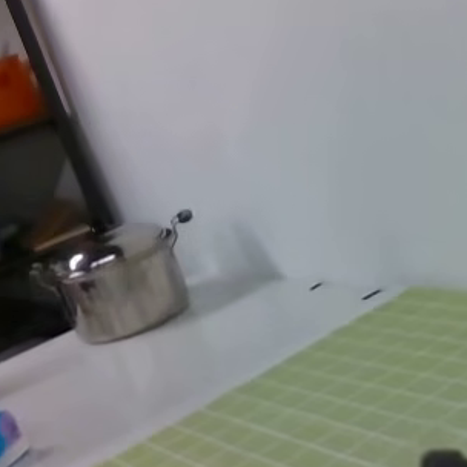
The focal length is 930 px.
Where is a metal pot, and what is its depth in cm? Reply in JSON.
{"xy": [119, 281], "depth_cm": 146.2}
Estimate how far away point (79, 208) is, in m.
2.116
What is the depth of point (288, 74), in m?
1.312
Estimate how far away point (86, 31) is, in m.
1.739
